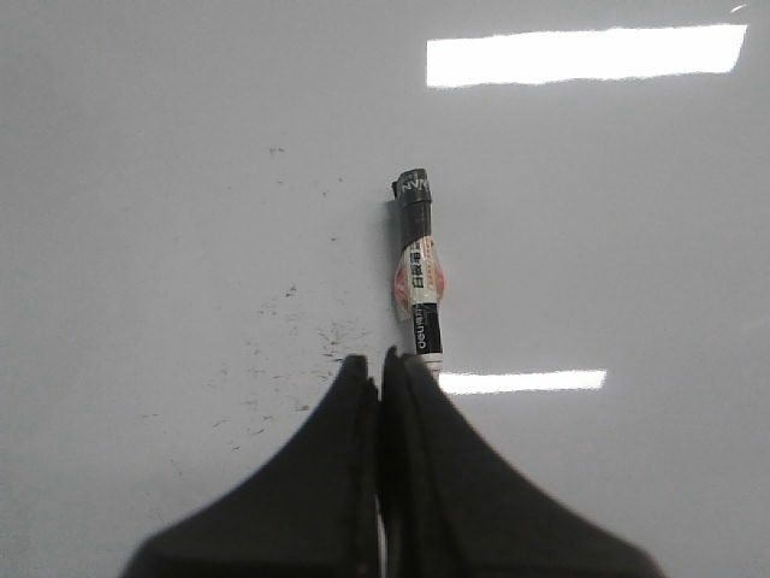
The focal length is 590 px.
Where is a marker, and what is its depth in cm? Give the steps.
Pixel: (418, 283)
Edge pixels: (396, 274), (443, 274)
Apparent size = 443 − 396 = 47 px
True size ≈ 2.7 cm
Depth = focal length × true size ÷ apparent size = 590 × 2.7 ÷ 47 = 33.9 cm
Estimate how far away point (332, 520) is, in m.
0.063
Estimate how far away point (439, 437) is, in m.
0.087
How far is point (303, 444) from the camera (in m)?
0.084
